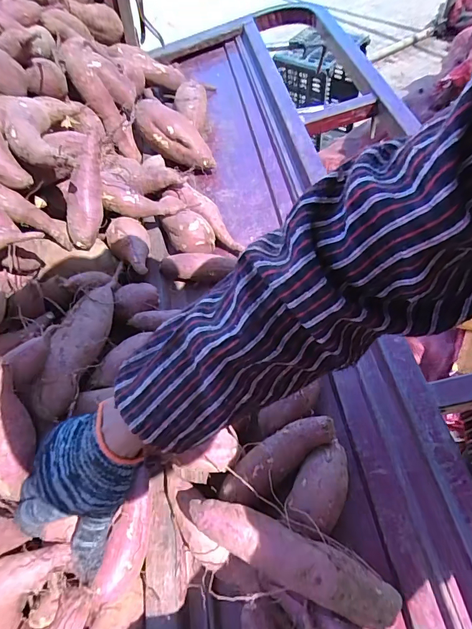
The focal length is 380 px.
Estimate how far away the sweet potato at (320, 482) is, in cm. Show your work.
Edge pixels: (340, 444), (301, 530)
Physical size ≈ 9.1 cm
Apparent size = √((340 − 301)² + (530 − 444)²) = 94 px
Distance = focal length × physical size ÷ apparent size = 380 × 9.1 ÷ 94 = 36.8 cm
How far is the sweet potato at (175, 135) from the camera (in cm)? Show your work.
Edge pixels: (135, 105), (215, 167)
Physical size ≈ 19.0 cm
Apparent size = √((215 − 135)² + (167 − 105)²) = 101 px
Distance = focal length × physical size ÷ apparent size = 380 × 19.0 ÷ 101 = 71.5 cm
